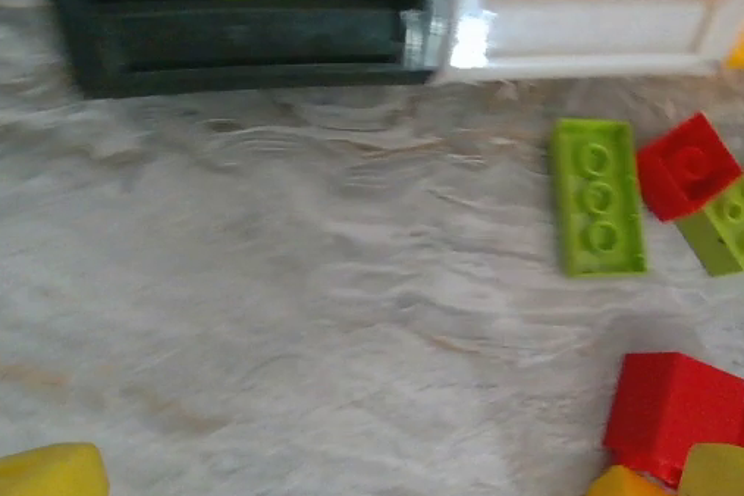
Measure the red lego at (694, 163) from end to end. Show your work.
Real size ≈ 3.7 cm
Opposite edges: (643, 197), (723, 144)
Size in the image = √((723 − 643)² + (197 − 144)²) = 96 px
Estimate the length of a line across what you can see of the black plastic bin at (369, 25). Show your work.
Real size ≈ 11.6 cm
Opposite edges: (55, 2), (446, 2)
Size in the image = 446 − 55 = 391 px
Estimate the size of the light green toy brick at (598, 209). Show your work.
Real size ≈ 6.4 cm
Opposite edges: (588, 120), (606, 277)
Size in the image = √((606 − 588)² + (277 − 120)²) = 158 px
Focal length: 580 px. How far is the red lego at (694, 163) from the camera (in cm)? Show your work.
Distance from the camera = focal length × real size ÷ size in the image = 580 × 3.7 ÷ 96 = 22.4 cm
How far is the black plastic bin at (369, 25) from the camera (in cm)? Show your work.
Distance from the camera = focal length × real size ÷ size in the image = 580 × 11.6 ÷ 391 = 17.2 cm
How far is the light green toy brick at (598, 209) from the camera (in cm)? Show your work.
Distance from the camera = focal length × real size ÷ size in the image = 580 × 6.4 ÷ 158 = 23.5 cm
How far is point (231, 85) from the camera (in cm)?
19.1
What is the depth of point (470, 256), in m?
0.226
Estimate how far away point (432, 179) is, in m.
0.228
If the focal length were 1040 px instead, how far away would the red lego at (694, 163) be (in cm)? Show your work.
Distance from the camera = focal length × real size ÷ size in the image = 1040 × 3.7 ÷ 96 = 40.1 cm
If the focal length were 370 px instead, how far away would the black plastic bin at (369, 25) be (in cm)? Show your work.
Distance from the camera = focal length × real size ÷ size in the image = 370 × 11.6 ÷ 391 = 11.0 cm
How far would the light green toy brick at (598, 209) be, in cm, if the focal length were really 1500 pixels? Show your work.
Distance from the camera = focal length × real size ÷ size in the image = 1500 × 6.4 ÷ 158 = 60.8 cm
